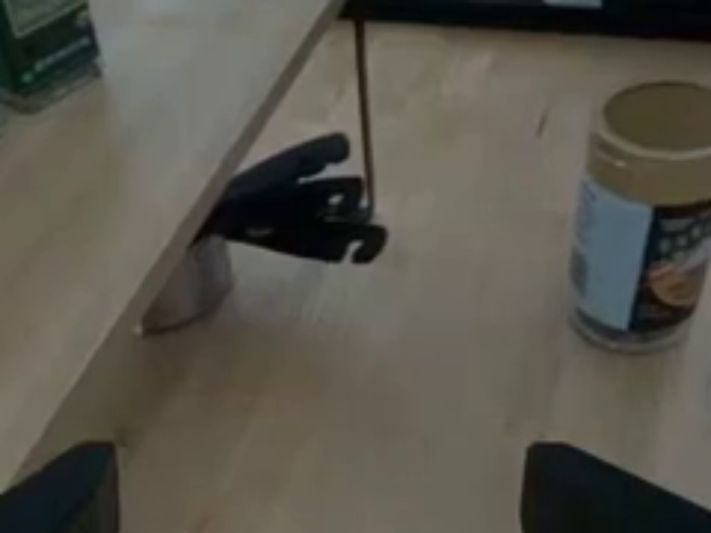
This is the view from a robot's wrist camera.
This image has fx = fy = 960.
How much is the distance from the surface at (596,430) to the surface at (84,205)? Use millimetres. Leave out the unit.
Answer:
242
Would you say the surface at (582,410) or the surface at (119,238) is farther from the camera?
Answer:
surface at (582,410)
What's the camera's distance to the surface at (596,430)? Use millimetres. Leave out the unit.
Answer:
431
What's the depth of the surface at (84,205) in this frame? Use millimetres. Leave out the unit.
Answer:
332
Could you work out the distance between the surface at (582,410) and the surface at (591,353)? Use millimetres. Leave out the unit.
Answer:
37
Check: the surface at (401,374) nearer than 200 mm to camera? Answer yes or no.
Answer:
no
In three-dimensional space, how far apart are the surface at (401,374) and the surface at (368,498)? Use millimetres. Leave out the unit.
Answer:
74
